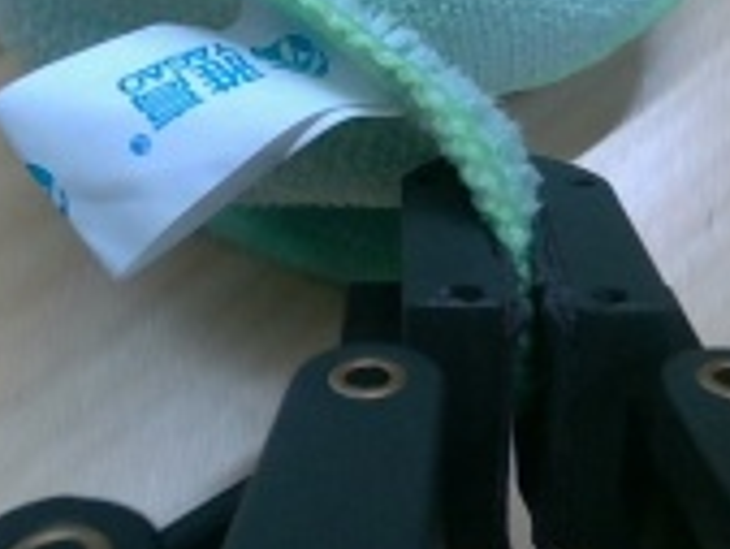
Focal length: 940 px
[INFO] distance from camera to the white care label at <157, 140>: 3.9 inches
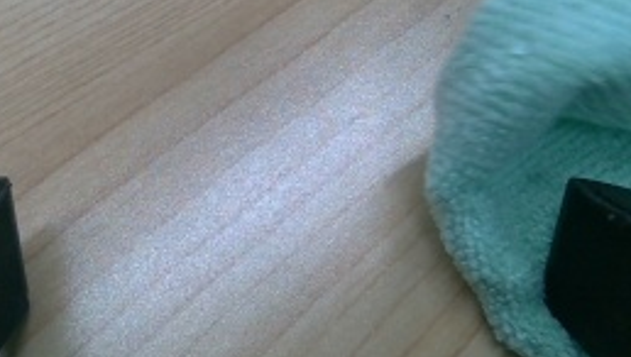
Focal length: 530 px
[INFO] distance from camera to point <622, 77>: 3.5 inches
